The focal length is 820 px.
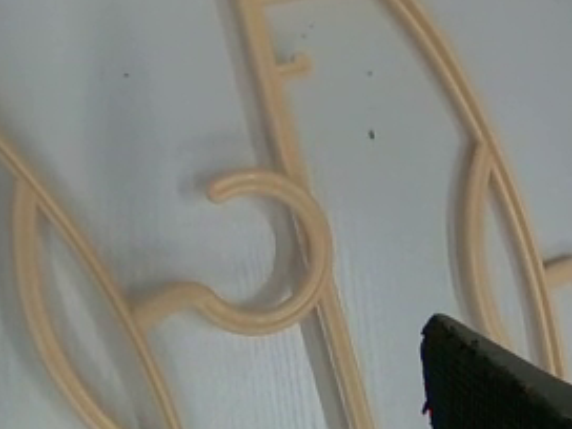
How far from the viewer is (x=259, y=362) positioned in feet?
1.116

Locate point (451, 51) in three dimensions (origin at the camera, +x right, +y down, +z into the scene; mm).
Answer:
(72, -73, 382)

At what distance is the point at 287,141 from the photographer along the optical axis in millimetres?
349

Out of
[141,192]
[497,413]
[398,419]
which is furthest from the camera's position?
[398,419]

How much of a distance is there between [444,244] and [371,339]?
0.180 feet

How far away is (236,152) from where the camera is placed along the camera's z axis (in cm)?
34.2

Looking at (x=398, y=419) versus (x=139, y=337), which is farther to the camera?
(x=398, y=419)

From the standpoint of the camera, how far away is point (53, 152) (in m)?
0.314

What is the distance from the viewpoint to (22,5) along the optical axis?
312mm

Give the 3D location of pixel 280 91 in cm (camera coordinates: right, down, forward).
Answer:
(-0.3, -5.2, 35.0)

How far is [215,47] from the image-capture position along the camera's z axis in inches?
13.43

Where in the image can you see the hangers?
(156, 303)

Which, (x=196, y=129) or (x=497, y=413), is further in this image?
(x=196, y=129)

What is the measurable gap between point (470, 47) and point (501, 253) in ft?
0.310

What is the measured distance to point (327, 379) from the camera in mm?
351

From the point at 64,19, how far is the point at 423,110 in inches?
6.37

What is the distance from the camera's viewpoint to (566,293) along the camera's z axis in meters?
0.399

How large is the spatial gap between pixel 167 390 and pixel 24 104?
0.126 metres
